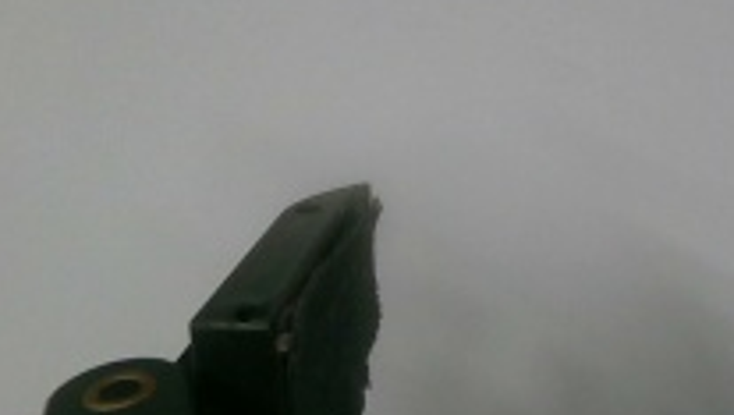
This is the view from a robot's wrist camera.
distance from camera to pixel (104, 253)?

17.9 centimetres

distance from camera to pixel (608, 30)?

19.6 centimetres

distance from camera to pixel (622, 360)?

14.7 centimetres

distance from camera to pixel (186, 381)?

7.5 centimetres

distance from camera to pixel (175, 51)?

21.2 centimetres

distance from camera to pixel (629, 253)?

15.9 centimetres

